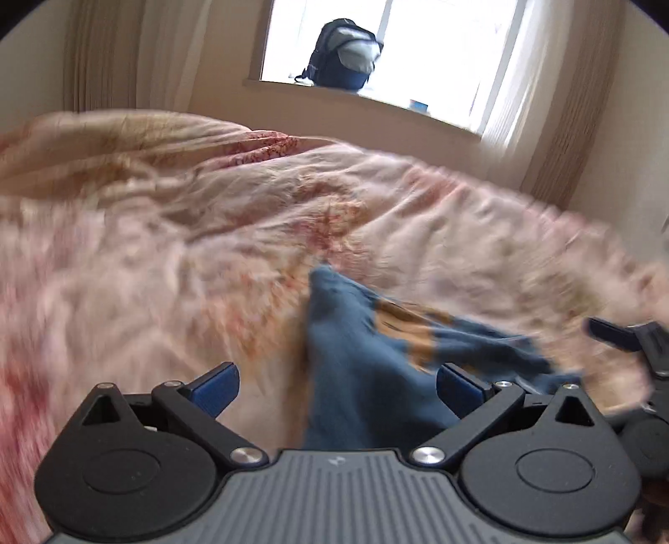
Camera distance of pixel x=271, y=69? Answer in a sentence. From the viewpoint of this photo, pixel x=271, y=69 is 52.9 in away.
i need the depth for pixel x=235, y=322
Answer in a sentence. In this image, the depth of pixel x=235, y=322 is roughly 8.1 in.
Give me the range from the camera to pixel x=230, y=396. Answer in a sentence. From the viewpoint of this photo, pixel x=230, y=396 is 4.7 in away.
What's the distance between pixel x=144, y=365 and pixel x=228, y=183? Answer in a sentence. Measured in 3D, the distance from pixel x=144, y=365 to pixel x=228, y=183 is 9.0 in.
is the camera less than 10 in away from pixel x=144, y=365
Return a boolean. true
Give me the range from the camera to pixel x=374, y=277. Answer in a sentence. Pixel x=374, y=277 is at a depth of 10.7 in.
